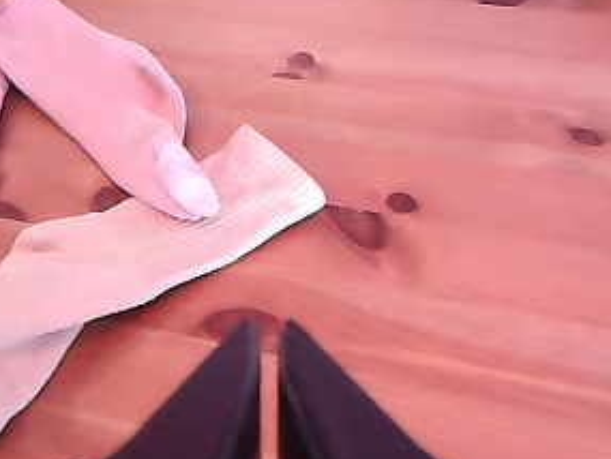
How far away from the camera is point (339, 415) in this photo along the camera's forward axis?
4.10 inches

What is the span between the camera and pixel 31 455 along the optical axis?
0.400m

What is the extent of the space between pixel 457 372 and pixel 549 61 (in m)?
0.219

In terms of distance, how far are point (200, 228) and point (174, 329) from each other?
0.058 metres

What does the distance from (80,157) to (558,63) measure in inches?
10.71

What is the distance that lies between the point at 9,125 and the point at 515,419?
31.9 centimetres

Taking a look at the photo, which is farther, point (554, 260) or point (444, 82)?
point (444, 82)

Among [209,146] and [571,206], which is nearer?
[571,206]

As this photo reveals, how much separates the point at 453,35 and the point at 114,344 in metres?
0.277

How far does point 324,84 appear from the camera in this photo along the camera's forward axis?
0.549m

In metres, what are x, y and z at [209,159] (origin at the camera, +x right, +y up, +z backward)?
(-0.051, 0.037, -0.510)

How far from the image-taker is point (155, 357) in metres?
0.429

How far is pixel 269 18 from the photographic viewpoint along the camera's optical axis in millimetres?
598

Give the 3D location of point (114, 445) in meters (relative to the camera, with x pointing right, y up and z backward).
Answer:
(-0.078, -0.088, -0.401)

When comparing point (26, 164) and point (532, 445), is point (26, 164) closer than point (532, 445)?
No

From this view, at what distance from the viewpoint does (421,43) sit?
1.871 ft

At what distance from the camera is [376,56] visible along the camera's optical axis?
22.24 inches

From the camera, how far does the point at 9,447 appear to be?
0.403 metres

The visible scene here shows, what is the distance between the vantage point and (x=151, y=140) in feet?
1.640

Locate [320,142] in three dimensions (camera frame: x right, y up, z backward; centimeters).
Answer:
(0.8, 4.6, -51.7)

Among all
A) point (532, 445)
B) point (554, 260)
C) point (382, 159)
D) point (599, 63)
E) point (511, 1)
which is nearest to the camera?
point (532, 445)

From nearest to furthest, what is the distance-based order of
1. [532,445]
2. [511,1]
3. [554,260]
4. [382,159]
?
[532,445], [554,260], [382,159], [511,1]

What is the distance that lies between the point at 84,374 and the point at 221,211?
4.13 inches
